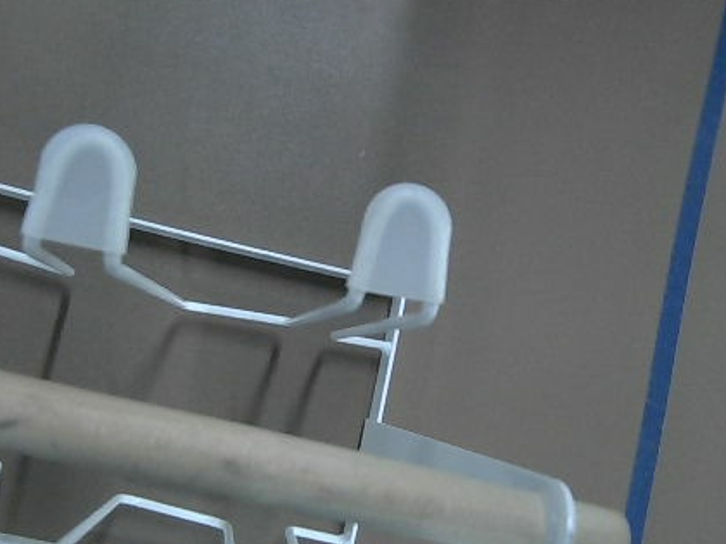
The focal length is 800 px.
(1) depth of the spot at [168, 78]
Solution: 32.4 cm
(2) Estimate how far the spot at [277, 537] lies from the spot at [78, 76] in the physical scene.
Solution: 20.0 cm
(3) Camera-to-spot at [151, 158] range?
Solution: 31.8 cm
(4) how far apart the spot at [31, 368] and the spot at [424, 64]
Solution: 20.4 cm
